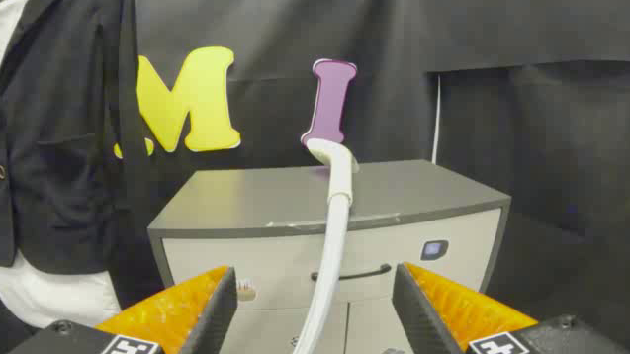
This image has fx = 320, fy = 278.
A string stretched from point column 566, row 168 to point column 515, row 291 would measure 16 inches.
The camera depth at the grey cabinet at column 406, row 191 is 18 inches.
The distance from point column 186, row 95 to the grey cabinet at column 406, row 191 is 23 inches.
